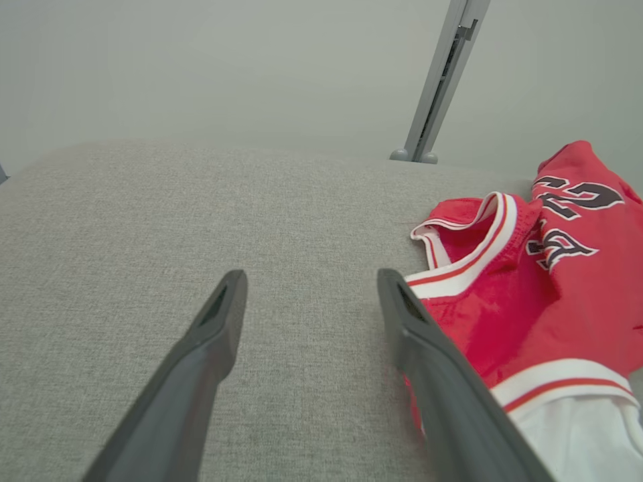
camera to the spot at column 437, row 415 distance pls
6.4cm.
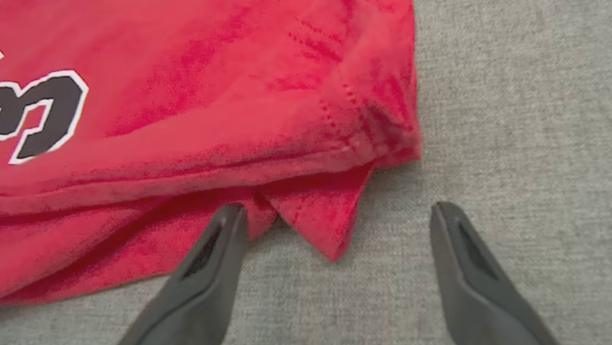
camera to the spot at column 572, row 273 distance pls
9.8cm.
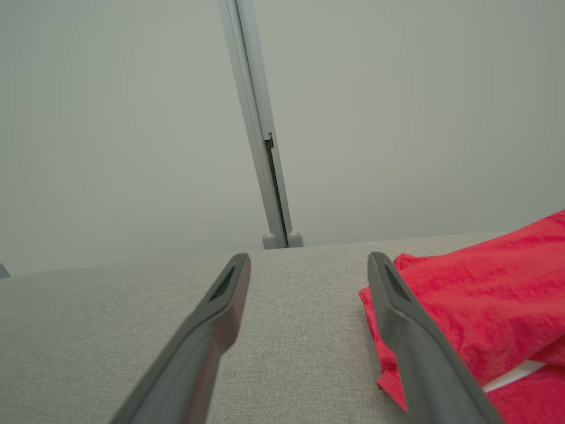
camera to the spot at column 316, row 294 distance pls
32.0cm.
